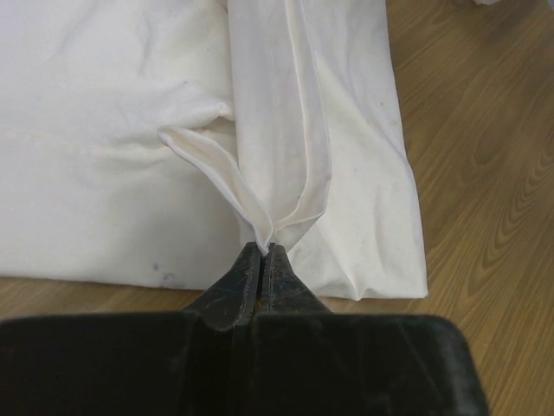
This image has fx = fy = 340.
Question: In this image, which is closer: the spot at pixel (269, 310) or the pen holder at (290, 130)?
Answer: no pen holder in this image

Question: Depth to the cloth at (286, 156), please. (Unit: centimeters) Leave out the unit.
Answer: 19.0

